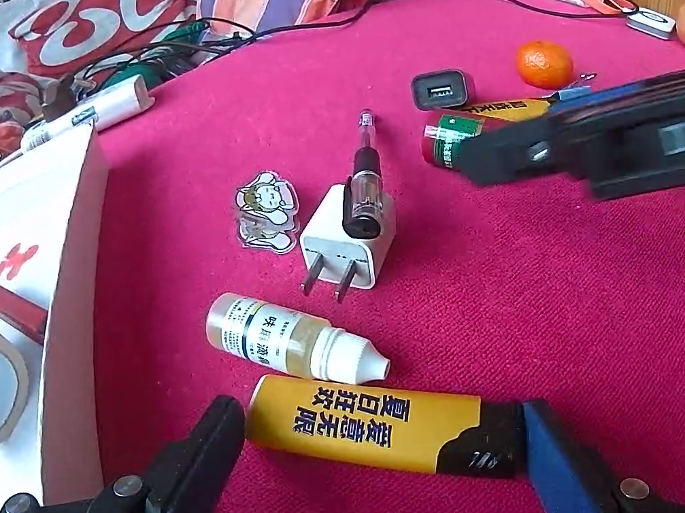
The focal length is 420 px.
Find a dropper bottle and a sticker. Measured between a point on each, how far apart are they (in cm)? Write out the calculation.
Dropper bottle: pixel (296, 340), depth ≈ 12.1 cm
Sticker: pixel (266, 211), depth ≈ 16.4 cm
Offset in the image plane ≈ 5.2 cm
Depth offset = 16.4 - 12.1 = 4.3 cm
Distance = √(offset in the image plane² + depth offset²) = √(5.2² + 4.3²) = 6.7 cm
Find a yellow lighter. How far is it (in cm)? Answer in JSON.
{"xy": [364, 433], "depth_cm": 10.8}
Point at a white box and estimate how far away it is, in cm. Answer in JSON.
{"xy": [71, 295], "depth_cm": 12.9}
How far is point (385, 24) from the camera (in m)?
0.361
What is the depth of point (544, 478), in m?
0.092
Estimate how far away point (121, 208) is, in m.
0.205
